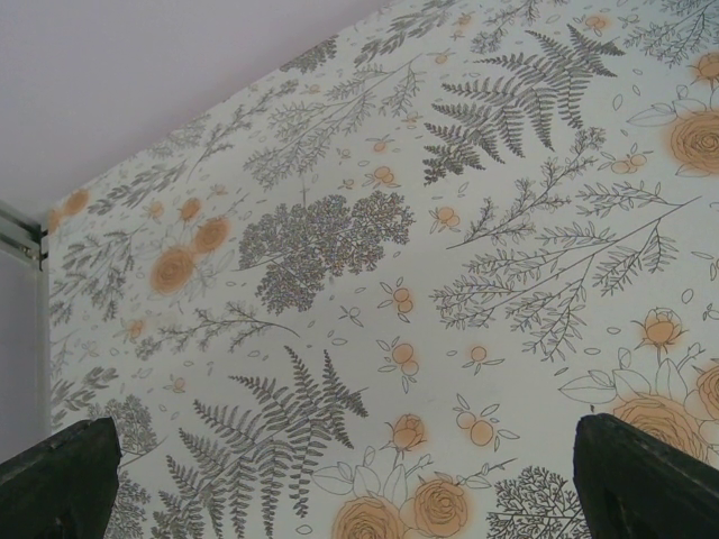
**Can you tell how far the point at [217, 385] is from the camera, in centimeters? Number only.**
31.5

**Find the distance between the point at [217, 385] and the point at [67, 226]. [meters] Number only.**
0.245

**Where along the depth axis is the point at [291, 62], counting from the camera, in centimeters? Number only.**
43.4

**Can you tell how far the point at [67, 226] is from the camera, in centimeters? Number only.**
43.7

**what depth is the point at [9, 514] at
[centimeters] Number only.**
6.4

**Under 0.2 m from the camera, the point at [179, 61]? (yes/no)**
no

